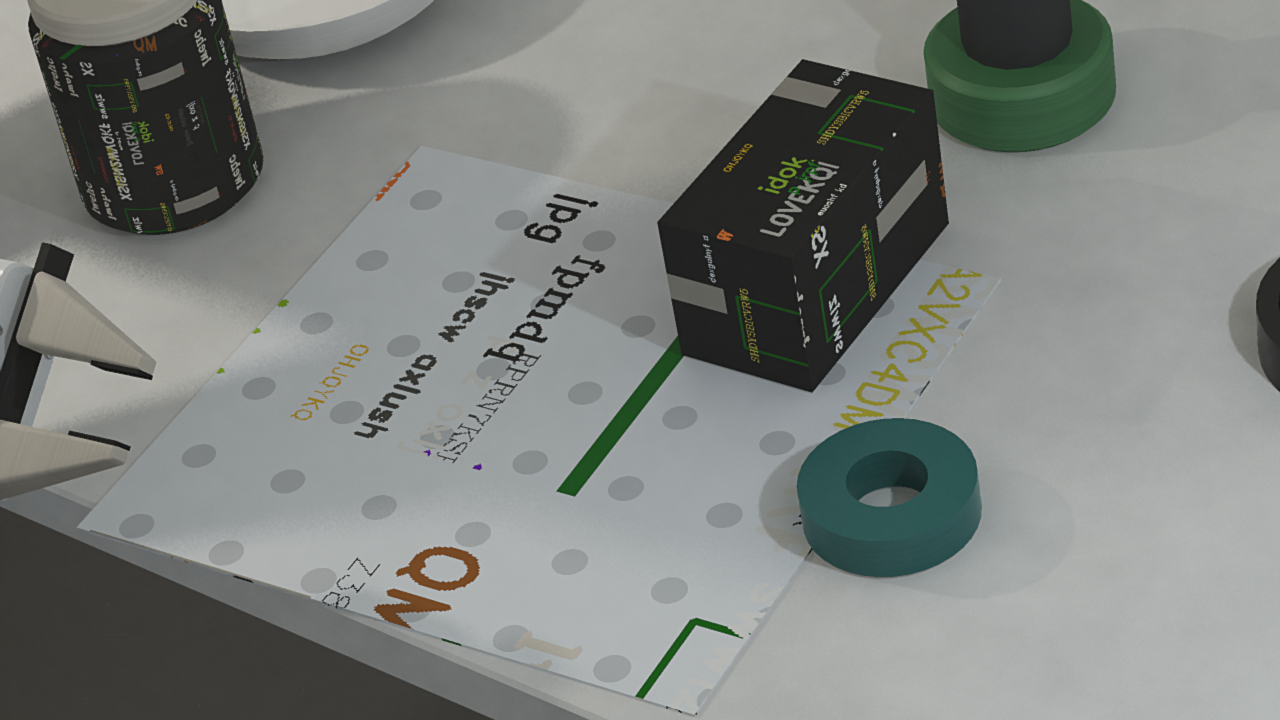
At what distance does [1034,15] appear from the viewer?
5.018 feet

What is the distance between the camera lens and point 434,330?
152.2 cm

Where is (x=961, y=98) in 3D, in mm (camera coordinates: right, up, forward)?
(139, 113, 1547)

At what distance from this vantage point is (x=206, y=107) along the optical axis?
1.57 meters

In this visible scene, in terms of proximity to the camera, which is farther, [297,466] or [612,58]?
[612,58]

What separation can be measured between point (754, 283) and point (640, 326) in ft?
0.29

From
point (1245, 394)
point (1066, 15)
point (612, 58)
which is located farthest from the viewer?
point (612, 58)

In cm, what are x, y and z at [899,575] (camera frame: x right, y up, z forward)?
(9.9, -8.2, 136.6)

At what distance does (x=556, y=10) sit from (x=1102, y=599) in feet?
1.59

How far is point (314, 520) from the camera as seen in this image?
144.0cm

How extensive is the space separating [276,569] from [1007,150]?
0.38 m

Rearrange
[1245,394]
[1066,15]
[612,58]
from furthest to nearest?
[612,58] > [1066,15] > [1245,394]

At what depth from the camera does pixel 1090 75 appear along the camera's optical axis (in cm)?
154.1

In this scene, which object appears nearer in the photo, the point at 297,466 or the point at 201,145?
the point at 297,466

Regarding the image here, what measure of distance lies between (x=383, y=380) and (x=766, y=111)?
196mm

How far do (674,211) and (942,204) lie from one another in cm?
13.6

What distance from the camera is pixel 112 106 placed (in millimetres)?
1553

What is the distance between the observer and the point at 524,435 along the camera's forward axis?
4.794ft

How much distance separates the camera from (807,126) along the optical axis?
147.2cm

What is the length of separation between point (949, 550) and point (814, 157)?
185mm

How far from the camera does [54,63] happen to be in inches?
61.03

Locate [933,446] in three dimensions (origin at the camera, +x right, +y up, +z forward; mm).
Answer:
(114, -34, 1391)

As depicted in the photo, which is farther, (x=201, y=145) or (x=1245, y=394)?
(x=201, y=145)
